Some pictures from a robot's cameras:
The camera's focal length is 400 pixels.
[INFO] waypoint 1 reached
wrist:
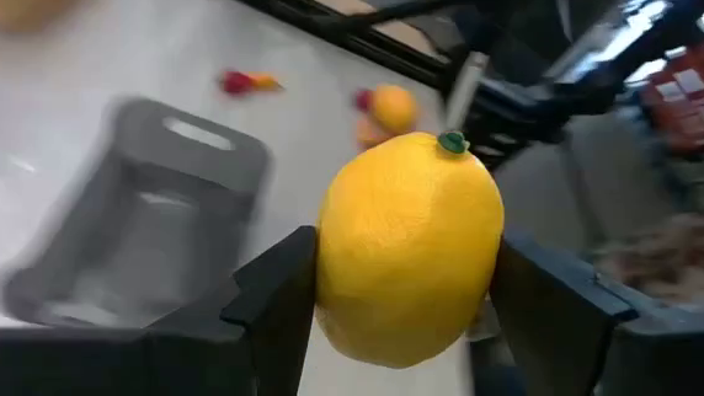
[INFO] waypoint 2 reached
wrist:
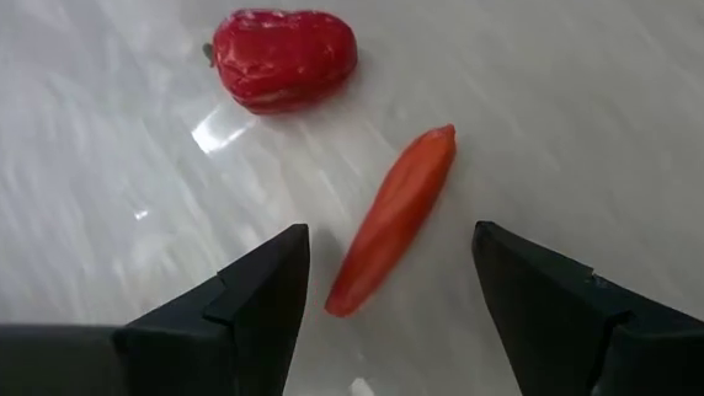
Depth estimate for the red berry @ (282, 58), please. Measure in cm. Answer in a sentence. The camera is separated from the red berry @ (282, 58) by 10.4 centimeters.
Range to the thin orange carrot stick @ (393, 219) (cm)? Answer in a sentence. From the lens, the thin orange carrot stick @ (393, 219) is about 10.5 centimeters away.
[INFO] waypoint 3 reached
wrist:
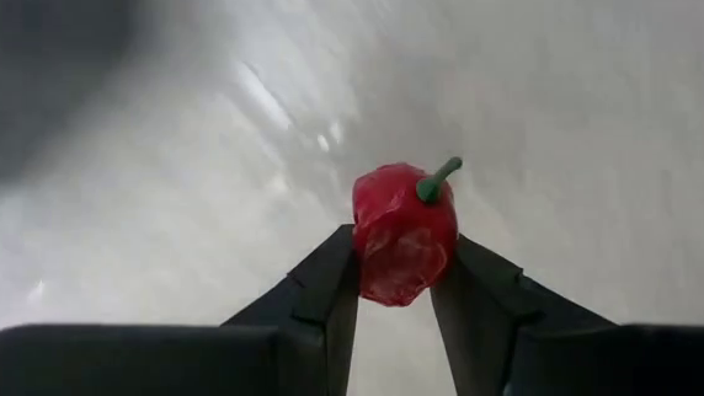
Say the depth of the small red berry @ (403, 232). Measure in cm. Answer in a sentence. In camera coordinates, the small red berry @ (403, 232) has a depth of 8.7 centimeters.
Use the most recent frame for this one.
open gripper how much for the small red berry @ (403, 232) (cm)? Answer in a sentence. The small red berry @ (403, 232) measures 2.3 centimeters across.
